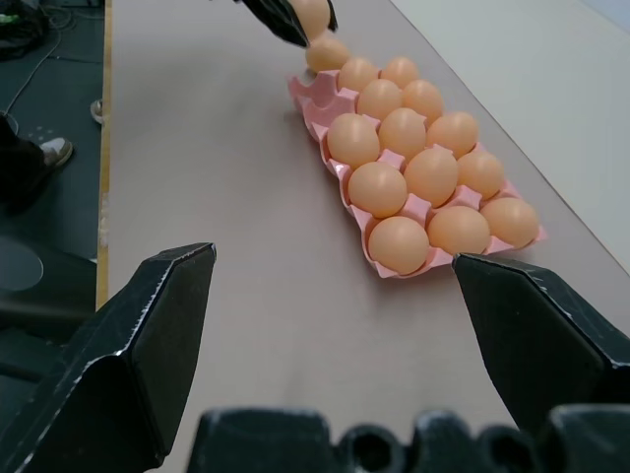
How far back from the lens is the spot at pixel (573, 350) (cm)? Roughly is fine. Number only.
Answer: 6
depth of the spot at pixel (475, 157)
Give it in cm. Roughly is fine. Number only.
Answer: 30
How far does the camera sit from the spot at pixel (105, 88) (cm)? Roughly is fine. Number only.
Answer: 38
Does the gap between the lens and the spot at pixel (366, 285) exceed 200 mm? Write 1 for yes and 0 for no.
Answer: 1
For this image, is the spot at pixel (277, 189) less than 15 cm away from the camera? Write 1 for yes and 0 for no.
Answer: 0
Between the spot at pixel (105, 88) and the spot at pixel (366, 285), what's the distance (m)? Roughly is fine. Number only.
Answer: 0.32
